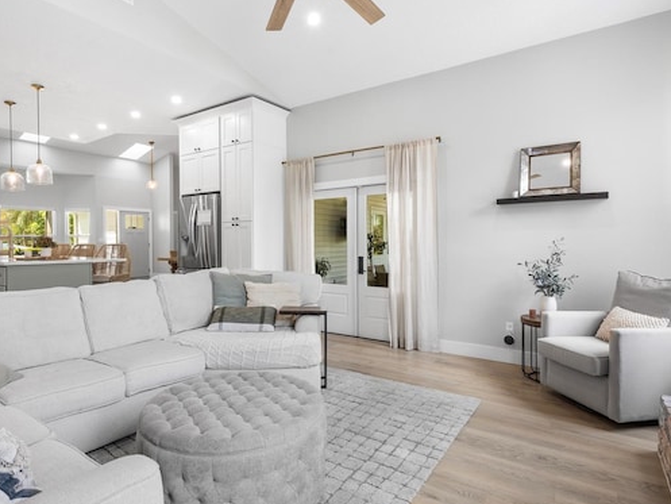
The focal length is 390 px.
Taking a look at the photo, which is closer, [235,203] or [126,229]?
[235,203]

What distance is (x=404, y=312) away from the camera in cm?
459

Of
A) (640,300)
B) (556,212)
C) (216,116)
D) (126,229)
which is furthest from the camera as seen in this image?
(126,229)

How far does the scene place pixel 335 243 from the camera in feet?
17.4

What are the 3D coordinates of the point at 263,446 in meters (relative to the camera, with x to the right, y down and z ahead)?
(-0.29, 0.77, 1.54)

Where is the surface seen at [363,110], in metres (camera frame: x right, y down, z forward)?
(0.35, -1.80, 4.97)

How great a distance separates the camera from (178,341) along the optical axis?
9.48ft

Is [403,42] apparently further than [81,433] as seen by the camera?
Yes

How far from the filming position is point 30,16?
3.35 meters

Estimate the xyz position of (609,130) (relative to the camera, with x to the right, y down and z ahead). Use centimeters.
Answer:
(246, -110, 364)

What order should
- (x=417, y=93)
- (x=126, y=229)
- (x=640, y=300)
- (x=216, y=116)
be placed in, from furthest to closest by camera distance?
(x=126, y=229) → (x=216, y=116) → (x=417, y=93) → (x=640, y=300)

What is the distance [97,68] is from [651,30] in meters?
5.46

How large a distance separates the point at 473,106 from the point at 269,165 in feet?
8.69

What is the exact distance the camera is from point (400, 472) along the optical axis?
2127 mm

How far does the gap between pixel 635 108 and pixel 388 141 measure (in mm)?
2345

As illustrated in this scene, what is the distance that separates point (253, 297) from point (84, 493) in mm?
2598

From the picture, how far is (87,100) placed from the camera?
517cm

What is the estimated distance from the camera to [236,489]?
4.87 feet

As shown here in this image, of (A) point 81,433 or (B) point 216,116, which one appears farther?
(B) point 216,116

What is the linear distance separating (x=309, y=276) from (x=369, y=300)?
149 cm

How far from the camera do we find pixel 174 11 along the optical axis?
4172mm

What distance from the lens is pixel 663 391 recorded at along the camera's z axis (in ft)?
8.78

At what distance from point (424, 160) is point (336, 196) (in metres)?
1.32
